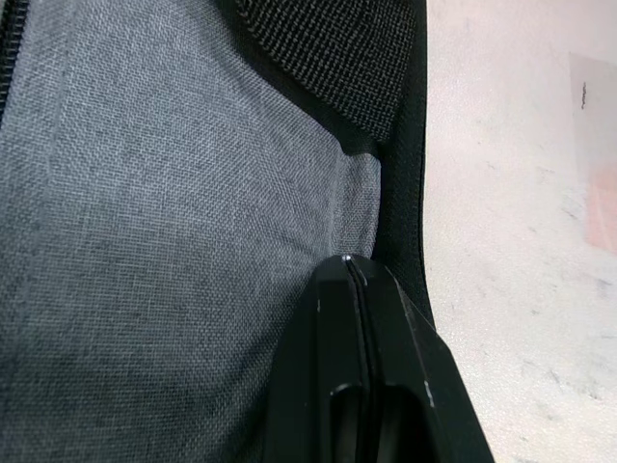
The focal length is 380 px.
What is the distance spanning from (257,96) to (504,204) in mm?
87

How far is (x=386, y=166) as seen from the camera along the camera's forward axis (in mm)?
110

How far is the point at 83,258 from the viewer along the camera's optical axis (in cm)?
6.8

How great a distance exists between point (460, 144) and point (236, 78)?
0.078m

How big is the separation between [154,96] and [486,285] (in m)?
0.104

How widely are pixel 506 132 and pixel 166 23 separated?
115mm

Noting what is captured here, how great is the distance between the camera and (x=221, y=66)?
91 mm

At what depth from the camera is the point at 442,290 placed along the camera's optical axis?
0.112 metres

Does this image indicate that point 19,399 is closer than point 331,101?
Yes

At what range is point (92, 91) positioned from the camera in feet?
0.247

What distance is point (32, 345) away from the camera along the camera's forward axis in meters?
0.062

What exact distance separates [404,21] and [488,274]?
0.079 m

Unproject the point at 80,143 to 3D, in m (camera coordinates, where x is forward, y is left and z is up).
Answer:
(0.072, 0.044, 0.017)

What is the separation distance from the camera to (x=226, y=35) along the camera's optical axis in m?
0.092

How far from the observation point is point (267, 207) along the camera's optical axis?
89 millimetres

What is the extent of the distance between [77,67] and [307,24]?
54 millimetres

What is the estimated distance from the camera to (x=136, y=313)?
7.0 centimetres

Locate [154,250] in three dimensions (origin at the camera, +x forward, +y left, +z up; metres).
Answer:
(0.073, 0.030, -0.004)

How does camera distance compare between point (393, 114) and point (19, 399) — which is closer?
point (19, 399)

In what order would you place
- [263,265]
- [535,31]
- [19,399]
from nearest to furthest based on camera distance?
[19,399] < [263,265] < [535,31]

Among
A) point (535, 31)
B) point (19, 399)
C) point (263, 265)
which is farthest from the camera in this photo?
point (535, 31)

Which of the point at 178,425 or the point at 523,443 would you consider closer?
the point at 178,425

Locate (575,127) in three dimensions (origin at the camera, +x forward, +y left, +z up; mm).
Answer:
(142, -101, 39)
